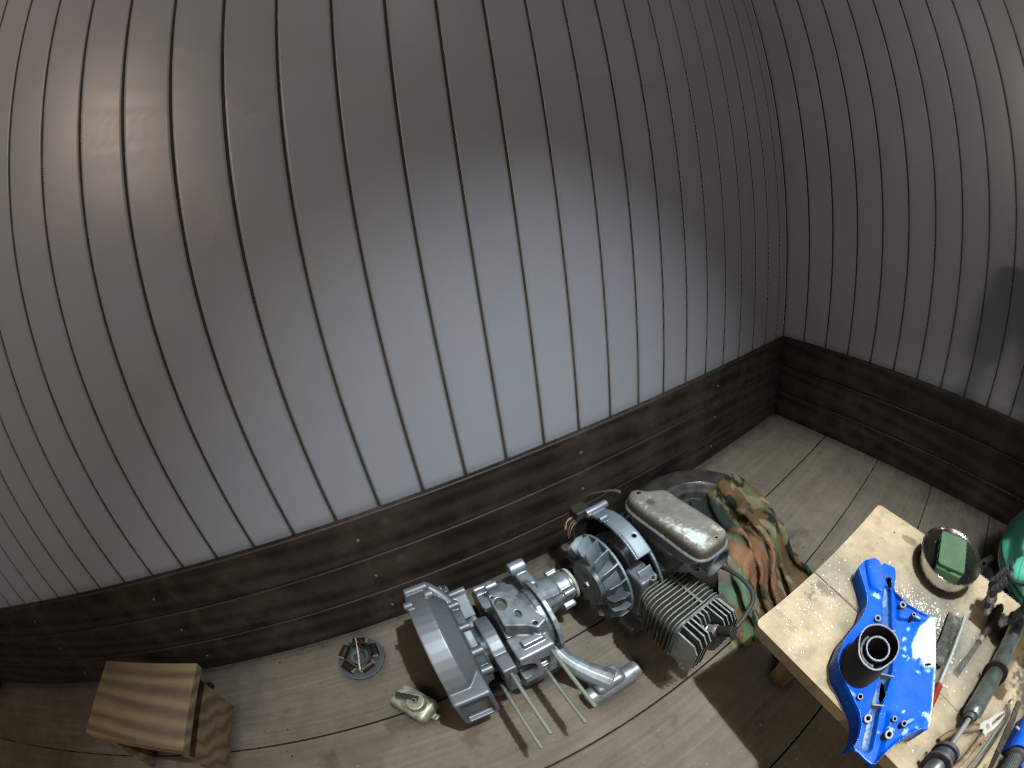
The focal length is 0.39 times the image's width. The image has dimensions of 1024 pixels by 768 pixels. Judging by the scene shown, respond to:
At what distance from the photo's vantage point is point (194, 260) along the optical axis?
0.470 m

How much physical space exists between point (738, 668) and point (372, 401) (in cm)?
91.9

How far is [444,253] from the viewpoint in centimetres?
66.6

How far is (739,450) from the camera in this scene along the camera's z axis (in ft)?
4.125

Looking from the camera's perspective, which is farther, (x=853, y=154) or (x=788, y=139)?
(x=788, y=139)

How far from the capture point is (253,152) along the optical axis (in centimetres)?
46.1

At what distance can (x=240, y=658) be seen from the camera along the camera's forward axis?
26.32 inches

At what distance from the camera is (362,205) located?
1.890 ft

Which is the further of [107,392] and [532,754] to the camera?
[532,754]

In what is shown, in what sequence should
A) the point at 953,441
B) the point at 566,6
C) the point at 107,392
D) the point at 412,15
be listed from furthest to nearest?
1. the point at 953,441
2. the point at 566,6
3. the point at 412,15
4. the point at 107,392

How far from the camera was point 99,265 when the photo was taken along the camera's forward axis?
37.7 centimetres

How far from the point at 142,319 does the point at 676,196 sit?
1170 mm

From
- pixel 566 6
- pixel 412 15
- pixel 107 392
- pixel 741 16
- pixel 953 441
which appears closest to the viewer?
pixel 107 392

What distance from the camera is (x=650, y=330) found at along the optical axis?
95.0 centimetres

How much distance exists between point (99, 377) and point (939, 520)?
6.945ft

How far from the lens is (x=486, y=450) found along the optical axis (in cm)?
83.3

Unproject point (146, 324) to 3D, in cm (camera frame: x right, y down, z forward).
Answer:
(-60.7, -9.9, 45.3)

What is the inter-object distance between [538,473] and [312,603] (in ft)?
2.022

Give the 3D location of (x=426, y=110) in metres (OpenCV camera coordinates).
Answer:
(-0.149, -0.476, 0.564)

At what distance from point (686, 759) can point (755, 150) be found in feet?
5.282

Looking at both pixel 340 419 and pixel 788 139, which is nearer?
pixel 340 419

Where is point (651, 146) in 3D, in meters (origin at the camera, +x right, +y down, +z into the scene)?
(0.334, -0.569, 0.790)

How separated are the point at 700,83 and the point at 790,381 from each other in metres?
1.141
